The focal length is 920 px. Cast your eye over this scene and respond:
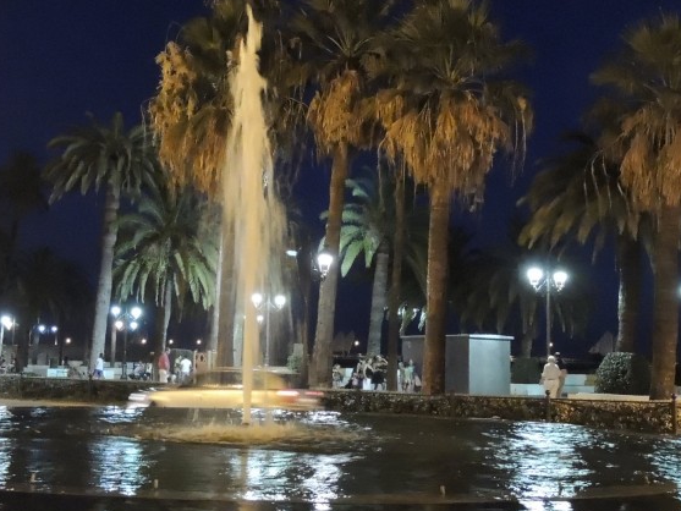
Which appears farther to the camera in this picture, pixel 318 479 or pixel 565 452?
pixel 565 452

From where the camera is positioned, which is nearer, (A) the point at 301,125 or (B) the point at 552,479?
(B) the point at 552,479

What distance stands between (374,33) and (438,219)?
6.74m

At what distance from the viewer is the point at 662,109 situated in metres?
23.7

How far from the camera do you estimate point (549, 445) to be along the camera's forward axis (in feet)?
40.1

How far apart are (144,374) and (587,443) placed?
1596 inches

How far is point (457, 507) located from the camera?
19.0 ft

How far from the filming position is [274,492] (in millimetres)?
6897

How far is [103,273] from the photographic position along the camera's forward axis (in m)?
38.4

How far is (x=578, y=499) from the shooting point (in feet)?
20.9

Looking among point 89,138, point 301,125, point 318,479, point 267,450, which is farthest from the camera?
point 89,138

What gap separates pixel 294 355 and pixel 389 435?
32688mm

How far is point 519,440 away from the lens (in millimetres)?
12930

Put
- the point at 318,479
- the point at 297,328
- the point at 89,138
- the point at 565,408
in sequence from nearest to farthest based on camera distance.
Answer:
the point at 318,479
the point at 565,408
the point at 89,138
the point at 297,328

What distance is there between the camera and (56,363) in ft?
243

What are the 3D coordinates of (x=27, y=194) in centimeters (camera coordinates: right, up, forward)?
(-1698, 330, 4870)

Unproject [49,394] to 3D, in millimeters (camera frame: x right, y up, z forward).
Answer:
(-9048, -4316, 27852)

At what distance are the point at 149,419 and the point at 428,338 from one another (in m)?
10.6

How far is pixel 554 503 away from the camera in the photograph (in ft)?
20.3

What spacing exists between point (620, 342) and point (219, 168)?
15.5 meters

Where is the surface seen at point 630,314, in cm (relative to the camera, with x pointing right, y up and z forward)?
(1009, -209, 3315)

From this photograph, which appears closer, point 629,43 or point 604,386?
point 629,43

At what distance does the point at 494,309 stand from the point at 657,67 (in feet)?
118
